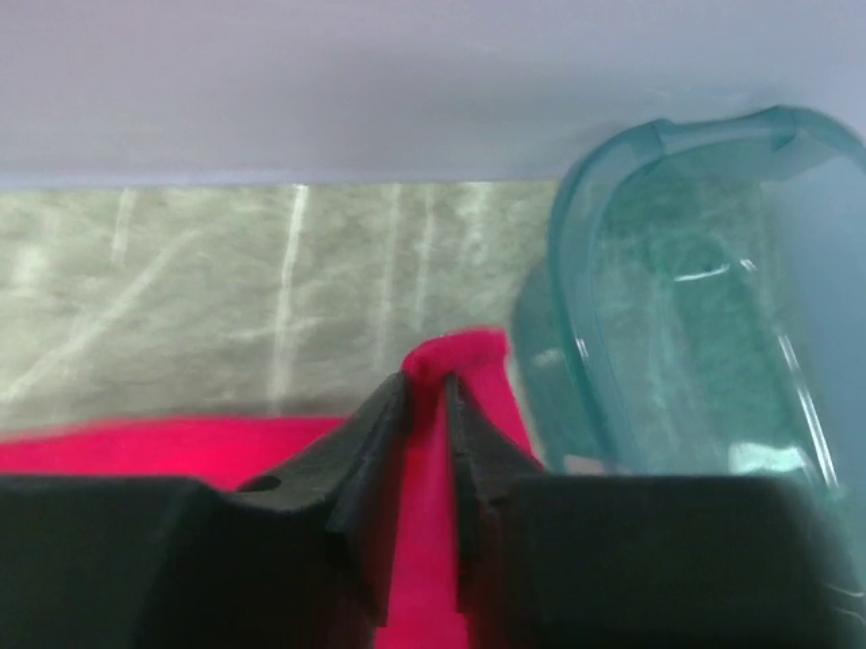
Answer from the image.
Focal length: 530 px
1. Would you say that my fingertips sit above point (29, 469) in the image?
Yes.
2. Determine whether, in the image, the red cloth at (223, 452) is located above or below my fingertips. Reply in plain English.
In the image, the red cloth at (223, 452) is below the fingertips.
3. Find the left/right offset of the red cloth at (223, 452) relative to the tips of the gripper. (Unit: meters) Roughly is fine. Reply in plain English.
To be in line with the red cloth at (223, 452), the fingertips should slide 0.07 m to the left.
